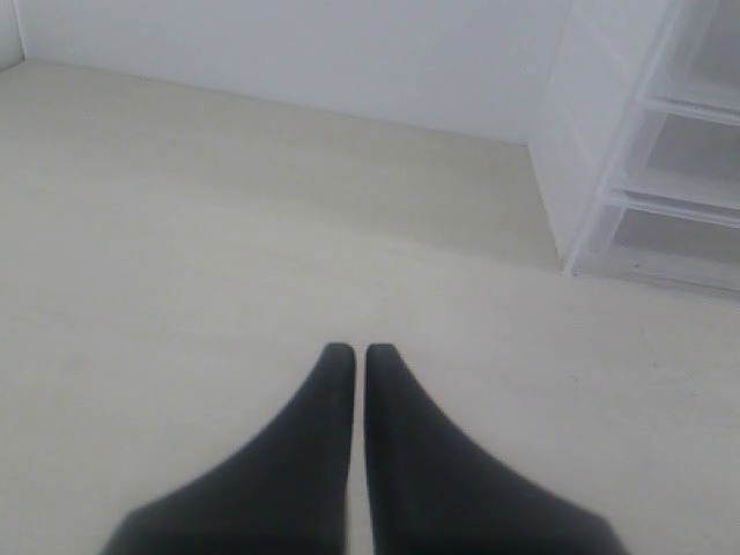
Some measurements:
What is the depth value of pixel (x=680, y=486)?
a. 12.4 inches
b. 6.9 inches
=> a. 12.4 inches
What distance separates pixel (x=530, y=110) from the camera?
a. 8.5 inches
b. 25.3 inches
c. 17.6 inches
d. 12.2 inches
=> b. 25.3 inches
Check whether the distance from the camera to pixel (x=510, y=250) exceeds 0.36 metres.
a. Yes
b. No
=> a. Yes
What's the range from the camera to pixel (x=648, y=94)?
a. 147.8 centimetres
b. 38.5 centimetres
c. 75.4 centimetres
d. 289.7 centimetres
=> b. 38.5 centimetres
